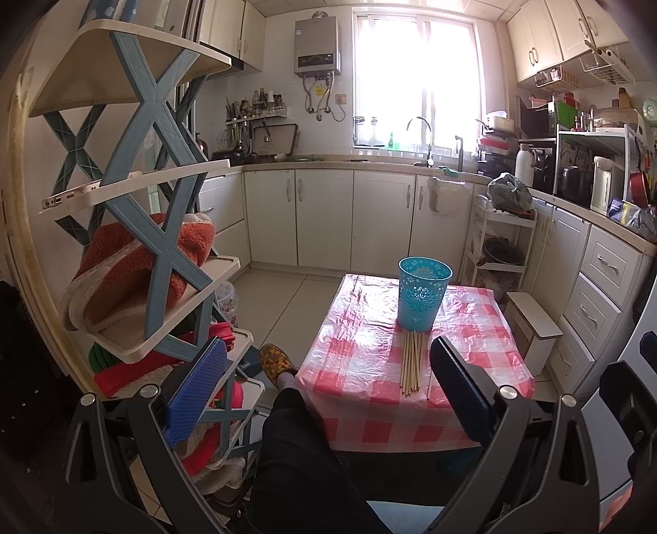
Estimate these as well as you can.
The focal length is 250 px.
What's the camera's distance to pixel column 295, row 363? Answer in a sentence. The z-distance from the camera to pixel column 295, row 363 is 107.3 centimeters.
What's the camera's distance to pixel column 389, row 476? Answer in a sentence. The z-distance from the camera to pixel column 389, row 476 is 57.0 centimeters.
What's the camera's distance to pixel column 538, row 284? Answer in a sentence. The z-distance from the camera to pixel column 538, row 284 is 102.8 centimeters.
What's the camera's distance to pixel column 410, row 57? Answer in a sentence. The z-distance from the camera to pixel column 410, row 57 is 145.9 centimeters.
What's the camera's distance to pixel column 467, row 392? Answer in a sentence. The z-distance from the camera to pixel column 467, row 392 is 7.3 centimeters.
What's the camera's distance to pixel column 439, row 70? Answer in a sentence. The z-distance from the camera to pixel column 439, row 70 is 144.4 centimeters.
